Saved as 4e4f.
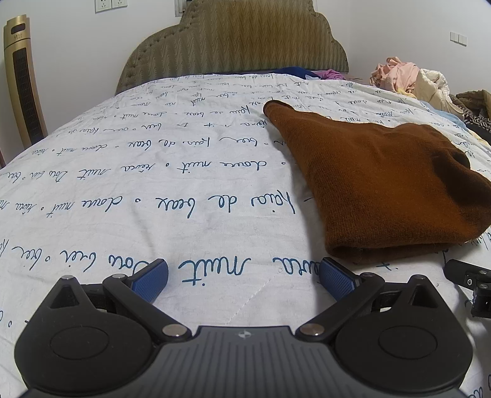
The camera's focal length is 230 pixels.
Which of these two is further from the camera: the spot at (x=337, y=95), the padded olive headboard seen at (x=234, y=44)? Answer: the padded olive headboard seen at (x=234, y=44)
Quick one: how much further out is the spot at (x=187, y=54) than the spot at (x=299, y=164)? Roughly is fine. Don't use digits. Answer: eighty-seven centimetres
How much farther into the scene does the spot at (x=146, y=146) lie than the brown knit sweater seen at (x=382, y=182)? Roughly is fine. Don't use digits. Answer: twelve centimetres
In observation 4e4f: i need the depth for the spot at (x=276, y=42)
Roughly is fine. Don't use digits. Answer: one hundred thirty-nine centimetres
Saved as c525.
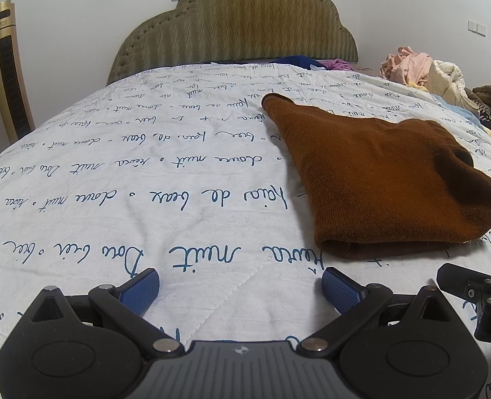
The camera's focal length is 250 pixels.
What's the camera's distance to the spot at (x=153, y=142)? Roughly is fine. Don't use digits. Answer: thirty-one centimetres
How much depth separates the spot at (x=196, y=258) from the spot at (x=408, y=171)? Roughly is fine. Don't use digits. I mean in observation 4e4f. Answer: five centimetres
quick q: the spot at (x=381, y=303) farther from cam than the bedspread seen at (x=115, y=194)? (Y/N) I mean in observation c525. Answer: N
